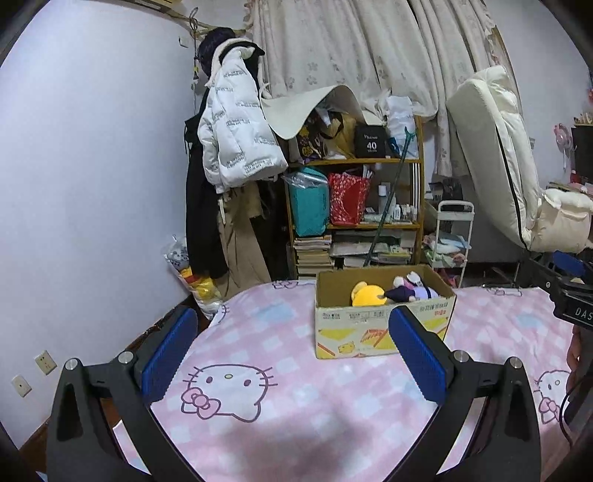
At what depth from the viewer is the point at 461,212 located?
79.9 cm

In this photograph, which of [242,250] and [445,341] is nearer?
[445,341]

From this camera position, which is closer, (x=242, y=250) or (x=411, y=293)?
(x=411, y=293)

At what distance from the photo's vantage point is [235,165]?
0.81m

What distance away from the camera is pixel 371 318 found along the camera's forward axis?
0.32 m

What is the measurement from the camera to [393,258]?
112.8 cm

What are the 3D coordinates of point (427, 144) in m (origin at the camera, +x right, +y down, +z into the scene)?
(0.787, -0.572, 1.090)

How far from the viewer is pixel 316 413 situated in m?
0.26

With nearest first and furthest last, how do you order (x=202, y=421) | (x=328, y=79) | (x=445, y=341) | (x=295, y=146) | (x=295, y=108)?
(x=202, y=421) < (x=445, y=341) < (x=295, y=108) < (x=295, y=146) < (x=328, y=79)

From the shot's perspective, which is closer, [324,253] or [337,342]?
[337,342]

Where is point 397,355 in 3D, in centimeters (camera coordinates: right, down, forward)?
(18.5, 20.3, 33.9)

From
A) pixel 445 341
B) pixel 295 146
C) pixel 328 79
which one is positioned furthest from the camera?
pixel 328 79

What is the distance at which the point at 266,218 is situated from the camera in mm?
1263

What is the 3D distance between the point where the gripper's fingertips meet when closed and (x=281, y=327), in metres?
0.36

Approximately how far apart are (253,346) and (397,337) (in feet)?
1.25

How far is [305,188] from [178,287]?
0.88 metres

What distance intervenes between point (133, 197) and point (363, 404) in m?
1.15

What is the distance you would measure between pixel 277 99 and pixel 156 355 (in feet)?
4.20

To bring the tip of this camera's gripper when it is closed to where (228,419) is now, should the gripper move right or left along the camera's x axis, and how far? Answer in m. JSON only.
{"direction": "left", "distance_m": 0.095}

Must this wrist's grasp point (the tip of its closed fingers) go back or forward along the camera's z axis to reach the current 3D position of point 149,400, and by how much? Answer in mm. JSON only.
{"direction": "back", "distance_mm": 79}

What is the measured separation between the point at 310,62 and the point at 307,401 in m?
1.54

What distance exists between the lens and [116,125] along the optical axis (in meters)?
0.72

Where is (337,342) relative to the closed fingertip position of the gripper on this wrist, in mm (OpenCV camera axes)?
(71, 128, 211)

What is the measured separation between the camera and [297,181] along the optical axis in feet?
3.42

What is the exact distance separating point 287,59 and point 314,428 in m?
1.58

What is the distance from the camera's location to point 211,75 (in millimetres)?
864

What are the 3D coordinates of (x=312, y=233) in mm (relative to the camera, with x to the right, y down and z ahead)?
(98, -42, 1139)
